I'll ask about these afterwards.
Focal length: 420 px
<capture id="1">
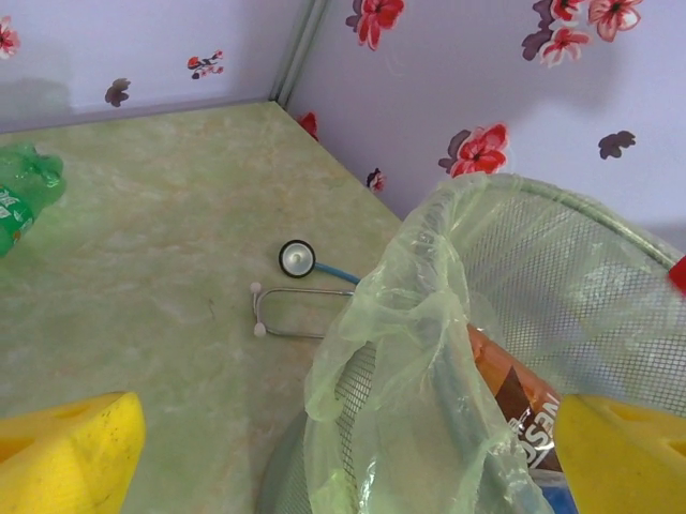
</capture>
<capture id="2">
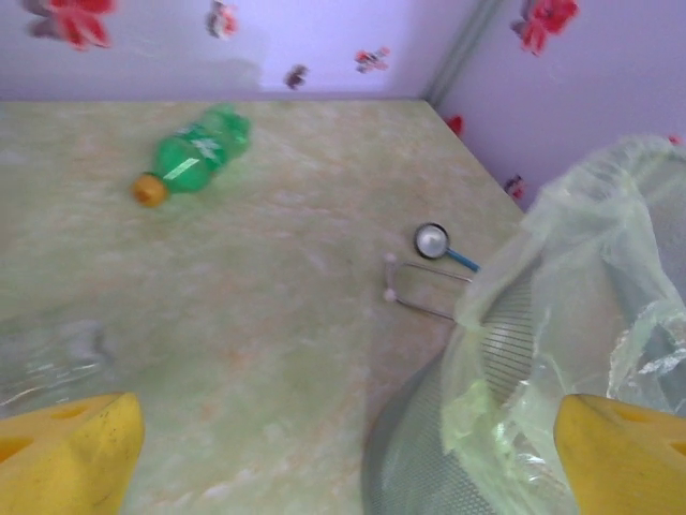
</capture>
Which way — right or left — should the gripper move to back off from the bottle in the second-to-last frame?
right

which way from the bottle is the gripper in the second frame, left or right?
right

